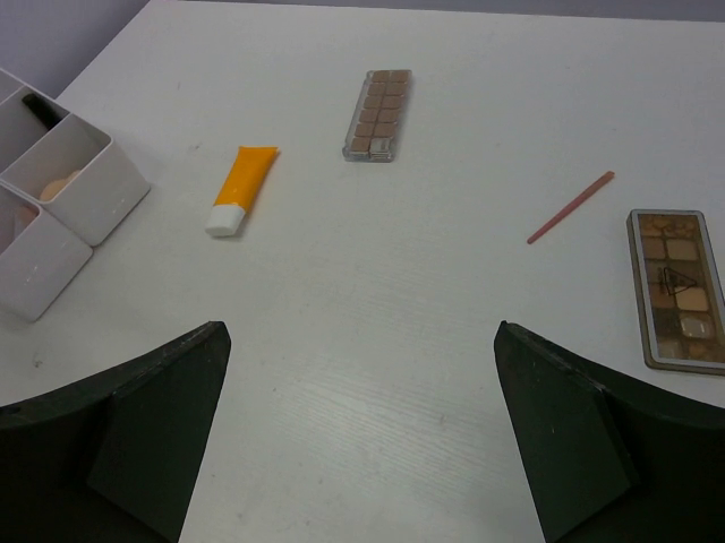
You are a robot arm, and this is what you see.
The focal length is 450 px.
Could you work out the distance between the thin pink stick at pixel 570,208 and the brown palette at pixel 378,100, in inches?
8.9 in
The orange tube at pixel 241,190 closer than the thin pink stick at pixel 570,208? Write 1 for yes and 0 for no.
0
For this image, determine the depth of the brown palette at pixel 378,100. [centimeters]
47.5 cm
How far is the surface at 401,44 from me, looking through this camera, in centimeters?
53.5 cm
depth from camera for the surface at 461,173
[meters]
0.416 m
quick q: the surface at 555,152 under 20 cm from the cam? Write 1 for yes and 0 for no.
0
